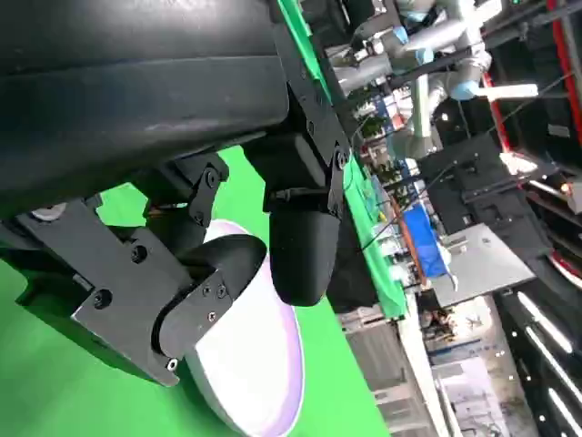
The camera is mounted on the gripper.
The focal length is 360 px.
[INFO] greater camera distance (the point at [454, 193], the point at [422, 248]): the point at [454, 193]
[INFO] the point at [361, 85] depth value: 146cm
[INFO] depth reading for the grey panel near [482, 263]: 146cm
